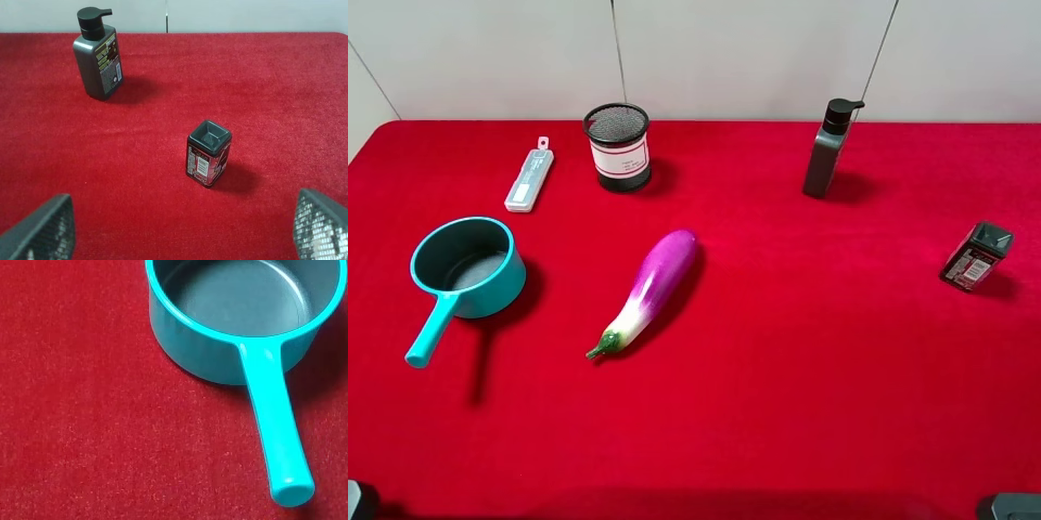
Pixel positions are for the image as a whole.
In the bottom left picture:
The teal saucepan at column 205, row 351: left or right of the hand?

right

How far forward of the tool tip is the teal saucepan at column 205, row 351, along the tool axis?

21.7 centimeters

